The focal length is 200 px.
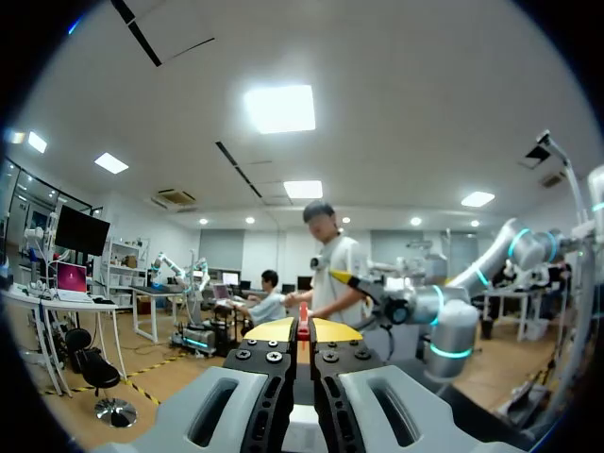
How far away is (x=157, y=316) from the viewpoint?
10.283 ft

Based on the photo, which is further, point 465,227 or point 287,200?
point 465,227

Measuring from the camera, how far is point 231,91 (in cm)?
133.7

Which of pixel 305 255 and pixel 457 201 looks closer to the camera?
pixel 457 201

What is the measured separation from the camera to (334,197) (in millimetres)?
3770

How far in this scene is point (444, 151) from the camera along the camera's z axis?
2026 millimetres

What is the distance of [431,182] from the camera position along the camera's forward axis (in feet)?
9.484

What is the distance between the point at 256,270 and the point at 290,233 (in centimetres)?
136.5

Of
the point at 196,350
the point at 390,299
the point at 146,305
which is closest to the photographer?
the point at 390,299

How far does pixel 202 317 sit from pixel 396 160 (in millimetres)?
4931

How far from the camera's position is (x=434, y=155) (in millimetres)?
2157

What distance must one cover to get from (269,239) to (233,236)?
1.052m

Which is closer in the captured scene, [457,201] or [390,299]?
[390,299]

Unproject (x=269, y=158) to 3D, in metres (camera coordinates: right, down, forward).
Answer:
(-0.487, -0.989, 2.469)

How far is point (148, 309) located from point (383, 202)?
5717 millimetres

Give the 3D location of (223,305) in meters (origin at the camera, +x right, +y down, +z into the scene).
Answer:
(-1.014, 0.875, 2.177)

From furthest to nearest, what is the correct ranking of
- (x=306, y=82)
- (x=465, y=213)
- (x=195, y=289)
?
(x=465, y=213)
(x=195, y=289)
(x=306, y=82)

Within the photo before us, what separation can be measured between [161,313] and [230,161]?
150.63 inches

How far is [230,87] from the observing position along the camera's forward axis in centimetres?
129.4

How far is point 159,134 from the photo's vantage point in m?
1.681

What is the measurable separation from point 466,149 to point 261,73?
2613 mm

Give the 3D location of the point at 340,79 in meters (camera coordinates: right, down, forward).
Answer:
(0.279, -1.275, 1.283)

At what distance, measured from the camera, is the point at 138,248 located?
132.55 inches
